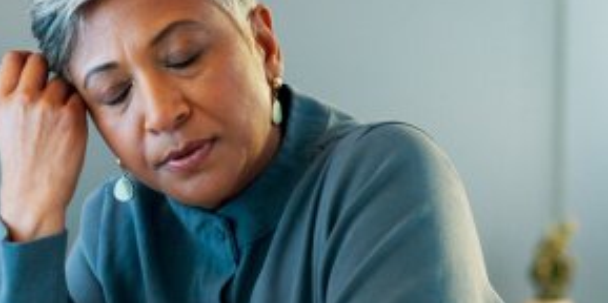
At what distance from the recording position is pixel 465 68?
162 inches

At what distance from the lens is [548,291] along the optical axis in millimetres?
3826

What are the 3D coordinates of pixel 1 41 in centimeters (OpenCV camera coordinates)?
(-77, -28, 437)

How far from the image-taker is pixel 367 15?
416 centimetres

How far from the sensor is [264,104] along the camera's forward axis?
182cm

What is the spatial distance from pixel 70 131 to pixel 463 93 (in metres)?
2.35

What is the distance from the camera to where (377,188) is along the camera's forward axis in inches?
66.5

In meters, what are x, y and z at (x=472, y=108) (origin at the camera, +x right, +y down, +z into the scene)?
(0.39, -0.10, 4.11)

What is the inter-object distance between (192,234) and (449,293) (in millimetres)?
364

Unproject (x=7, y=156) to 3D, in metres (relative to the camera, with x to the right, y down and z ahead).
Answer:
(-0.32, 0.01, 1.86)

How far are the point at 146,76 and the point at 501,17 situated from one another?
8.02 ft

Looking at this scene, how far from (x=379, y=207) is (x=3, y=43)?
286cm

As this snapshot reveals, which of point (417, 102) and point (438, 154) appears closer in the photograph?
point (438, 154)

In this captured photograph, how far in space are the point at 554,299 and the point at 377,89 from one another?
0.68m

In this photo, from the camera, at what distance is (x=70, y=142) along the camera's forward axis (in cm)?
184

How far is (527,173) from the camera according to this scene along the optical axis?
4.10 meters

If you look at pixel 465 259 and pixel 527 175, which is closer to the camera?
pixel 465 259

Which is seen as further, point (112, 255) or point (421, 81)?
point (421, 81)

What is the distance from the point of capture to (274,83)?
190cm

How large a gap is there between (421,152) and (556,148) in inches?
95.3

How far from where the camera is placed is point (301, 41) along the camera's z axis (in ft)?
13.7
